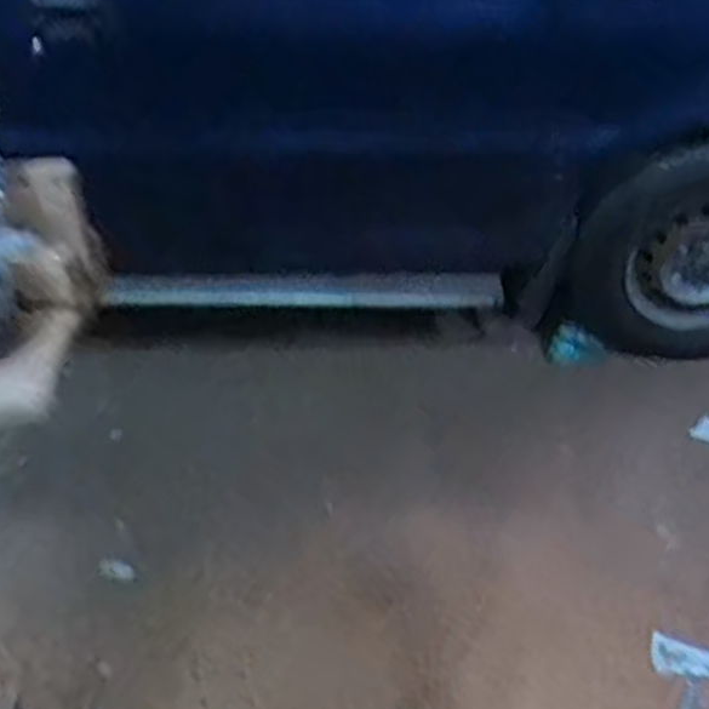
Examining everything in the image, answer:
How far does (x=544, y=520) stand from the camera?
6.480 feet

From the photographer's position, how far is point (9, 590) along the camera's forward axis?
6.821ft

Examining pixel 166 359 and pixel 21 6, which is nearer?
pixel 21 6

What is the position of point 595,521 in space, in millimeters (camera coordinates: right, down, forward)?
(513, 354, 2007)

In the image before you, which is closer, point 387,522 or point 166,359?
point 387,522

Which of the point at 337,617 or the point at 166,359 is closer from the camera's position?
the point at 337,617

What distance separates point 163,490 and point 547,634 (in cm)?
90.0

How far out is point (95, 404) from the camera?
2.22m

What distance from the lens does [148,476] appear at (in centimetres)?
220.0

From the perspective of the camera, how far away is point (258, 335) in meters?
2.33

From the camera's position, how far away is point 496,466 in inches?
82.07

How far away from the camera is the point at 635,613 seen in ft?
6.07

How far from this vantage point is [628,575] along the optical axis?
6.212 feet

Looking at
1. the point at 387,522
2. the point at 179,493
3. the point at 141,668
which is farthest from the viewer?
the point at 179,493

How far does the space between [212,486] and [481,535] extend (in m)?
0.65

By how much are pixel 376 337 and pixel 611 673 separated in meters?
0.94

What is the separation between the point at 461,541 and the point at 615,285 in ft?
2.54

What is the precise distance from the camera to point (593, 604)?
1.86 m

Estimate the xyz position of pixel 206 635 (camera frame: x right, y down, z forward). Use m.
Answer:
(-0.273, 0.524, 1.854)

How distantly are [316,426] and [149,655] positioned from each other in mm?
678

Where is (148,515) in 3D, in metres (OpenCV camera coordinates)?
(-0.449, 0.351, 2.166)

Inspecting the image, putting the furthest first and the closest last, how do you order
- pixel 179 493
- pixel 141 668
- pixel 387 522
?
pixel 179 493 → pixel 387 522 → pixel 141 668

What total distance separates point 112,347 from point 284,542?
2.148ft
